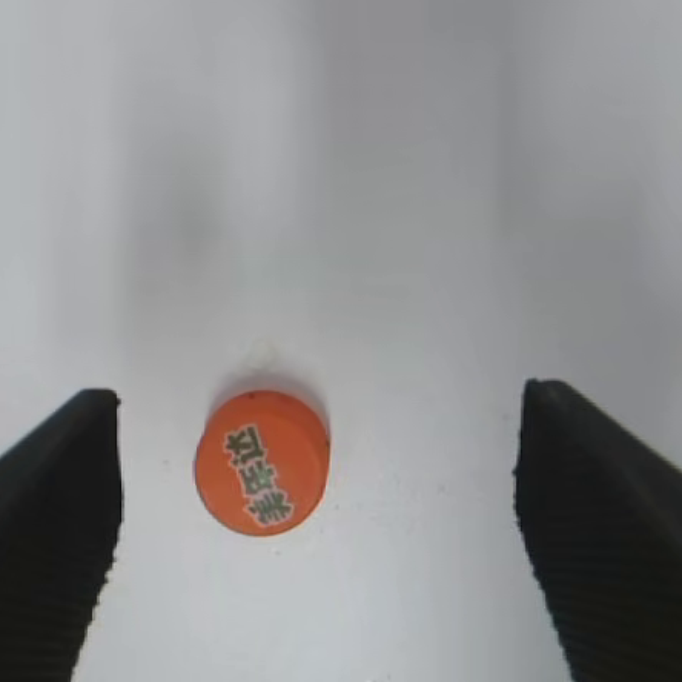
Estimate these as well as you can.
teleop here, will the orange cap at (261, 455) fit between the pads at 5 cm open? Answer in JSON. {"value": true}
